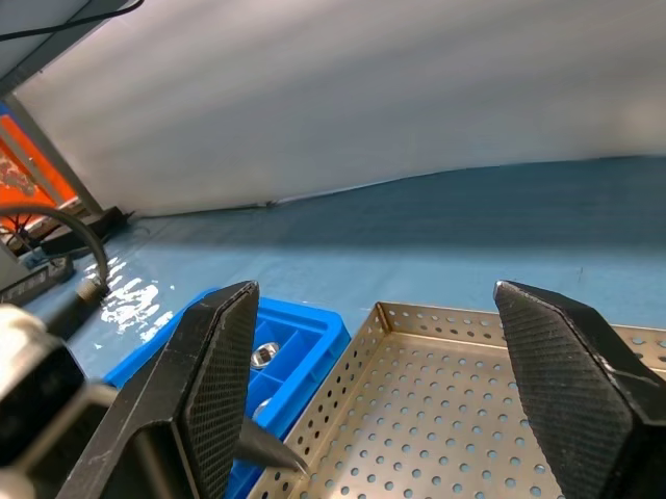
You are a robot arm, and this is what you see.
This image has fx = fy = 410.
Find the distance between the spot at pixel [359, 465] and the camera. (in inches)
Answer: Roughly 12.0 in
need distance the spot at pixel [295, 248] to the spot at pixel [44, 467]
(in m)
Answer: Roughly 0.497 m
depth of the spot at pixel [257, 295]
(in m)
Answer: Roughly 0.102 m
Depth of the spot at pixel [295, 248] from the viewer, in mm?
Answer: Roughly 629 mm
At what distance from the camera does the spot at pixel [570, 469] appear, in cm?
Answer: Roughly 7.2 cm
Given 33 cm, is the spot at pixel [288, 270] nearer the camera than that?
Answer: Nope
